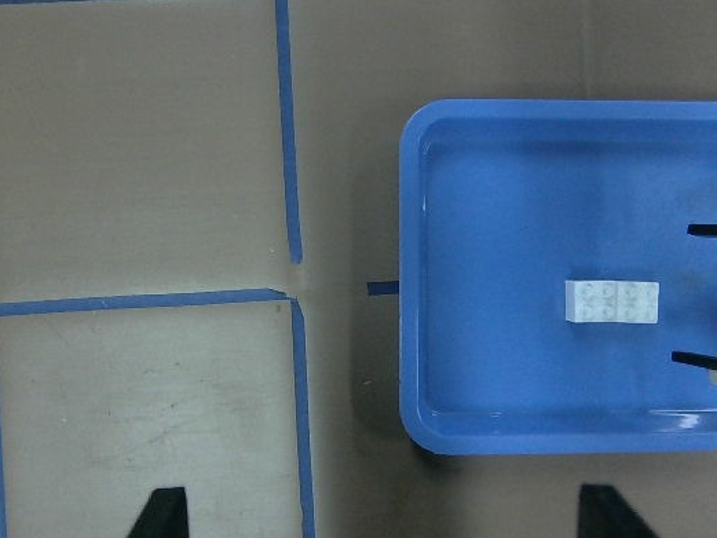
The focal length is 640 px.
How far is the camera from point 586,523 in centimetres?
14.2

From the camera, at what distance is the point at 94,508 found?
1.622 feet

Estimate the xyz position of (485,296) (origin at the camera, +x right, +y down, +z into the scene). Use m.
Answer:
(0.101, 0.022, 0.512)

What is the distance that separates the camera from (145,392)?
0.495 meters

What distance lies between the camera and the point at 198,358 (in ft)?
1.633

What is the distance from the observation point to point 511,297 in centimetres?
51.4

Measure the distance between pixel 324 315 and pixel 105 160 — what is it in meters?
0.209

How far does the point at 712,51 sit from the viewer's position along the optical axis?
0.521 meters

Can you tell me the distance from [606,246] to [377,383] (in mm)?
213

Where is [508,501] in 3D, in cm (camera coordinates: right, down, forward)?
(12.0, 18.6, 51.8)

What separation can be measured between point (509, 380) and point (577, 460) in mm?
85

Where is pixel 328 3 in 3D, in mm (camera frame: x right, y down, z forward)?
(-24, -208, 499)

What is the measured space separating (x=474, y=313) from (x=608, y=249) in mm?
120

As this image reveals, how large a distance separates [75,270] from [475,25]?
36.9 cm

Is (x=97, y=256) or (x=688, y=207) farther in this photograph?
(x=688, y=207)

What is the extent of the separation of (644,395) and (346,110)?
0.331m

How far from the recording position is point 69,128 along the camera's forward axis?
19.15 inches

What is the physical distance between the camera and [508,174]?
51.1 centimetres

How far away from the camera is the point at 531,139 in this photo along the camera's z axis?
51.0cm
